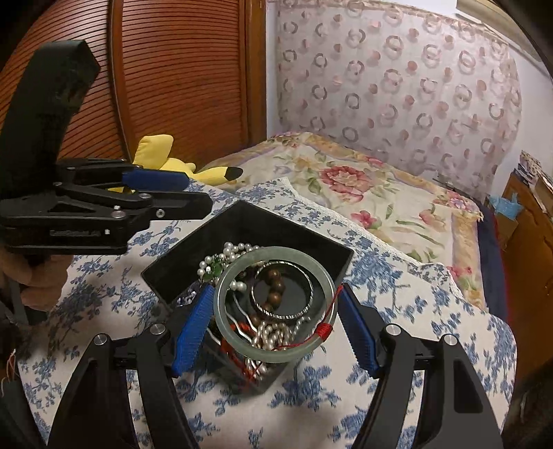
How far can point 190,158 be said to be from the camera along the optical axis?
0.945 m

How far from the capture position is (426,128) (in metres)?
1.269

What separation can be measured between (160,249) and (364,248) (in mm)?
539

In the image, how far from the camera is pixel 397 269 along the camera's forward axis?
21.7 cm

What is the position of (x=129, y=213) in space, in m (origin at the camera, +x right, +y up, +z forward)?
(-0.069, 0.009, 0.084)

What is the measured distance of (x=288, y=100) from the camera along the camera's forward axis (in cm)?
182.9

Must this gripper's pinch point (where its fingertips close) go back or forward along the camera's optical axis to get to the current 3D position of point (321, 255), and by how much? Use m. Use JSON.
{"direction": "forward", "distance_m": 0.056}

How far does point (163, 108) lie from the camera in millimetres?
694

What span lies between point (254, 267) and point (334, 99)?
194.1cm

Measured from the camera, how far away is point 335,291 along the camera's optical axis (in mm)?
115

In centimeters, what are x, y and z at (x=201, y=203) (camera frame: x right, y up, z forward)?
(-4.8, 1.9, 13.3)

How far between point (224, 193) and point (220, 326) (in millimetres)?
259

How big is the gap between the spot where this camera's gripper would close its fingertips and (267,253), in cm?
2.5

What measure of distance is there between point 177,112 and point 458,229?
134.5 centimetres

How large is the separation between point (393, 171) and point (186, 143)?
108.2 cm

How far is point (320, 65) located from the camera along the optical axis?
4.705 ft

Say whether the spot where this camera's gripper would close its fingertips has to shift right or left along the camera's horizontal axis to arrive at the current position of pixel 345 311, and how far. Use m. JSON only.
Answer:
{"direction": "right", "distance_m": 0.034}

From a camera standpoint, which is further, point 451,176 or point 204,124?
point 451,176

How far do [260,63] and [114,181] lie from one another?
206.5cm

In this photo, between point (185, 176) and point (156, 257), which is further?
point (156, 257)

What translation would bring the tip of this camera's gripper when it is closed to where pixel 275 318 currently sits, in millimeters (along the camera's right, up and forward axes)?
(-1, -34, 37)

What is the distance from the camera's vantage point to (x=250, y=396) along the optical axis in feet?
0.425

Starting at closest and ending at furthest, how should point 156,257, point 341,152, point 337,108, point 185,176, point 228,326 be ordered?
point 228,326 → point 185,176 → point 156,257 → point 341,152 → point 337,108

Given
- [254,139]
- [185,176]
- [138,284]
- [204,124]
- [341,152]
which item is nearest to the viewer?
[185,176]

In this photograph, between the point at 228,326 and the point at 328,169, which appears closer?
the point at 228,326

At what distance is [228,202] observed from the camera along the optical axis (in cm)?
31.5

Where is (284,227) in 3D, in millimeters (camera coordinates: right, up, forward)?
(8, 5, 199)
